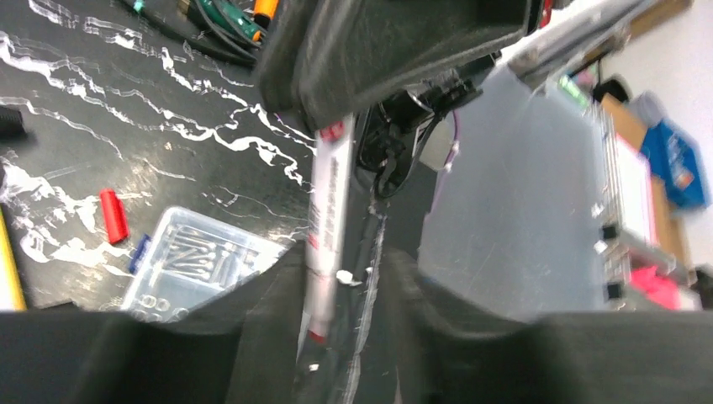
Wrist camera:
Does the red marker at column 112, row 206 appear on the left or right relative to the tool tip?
Left, as far as I can tell.
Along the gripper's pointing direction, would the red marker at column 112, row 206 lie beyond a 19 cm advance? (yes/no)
no
